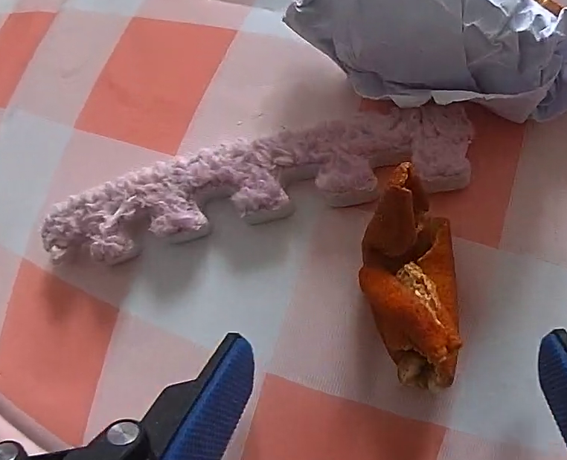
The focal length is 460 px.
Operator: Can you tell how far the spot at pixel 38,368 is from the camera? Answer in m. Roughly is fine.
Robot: 0.15 metres
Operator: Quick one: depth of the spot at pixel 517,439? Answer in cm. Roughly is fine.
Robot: 11 centimetres
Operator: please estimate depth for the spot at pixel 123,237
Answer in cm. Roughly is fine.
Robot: 15 centimetres
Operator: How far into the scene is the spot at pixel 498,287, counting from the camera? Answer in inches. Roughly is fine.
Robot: 5 inches
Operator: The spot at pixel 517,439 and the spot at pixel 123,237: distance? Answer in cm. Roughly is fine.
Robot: 14 centimetres
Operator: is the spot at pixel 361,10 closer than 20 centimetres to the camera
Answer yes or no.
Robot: yes
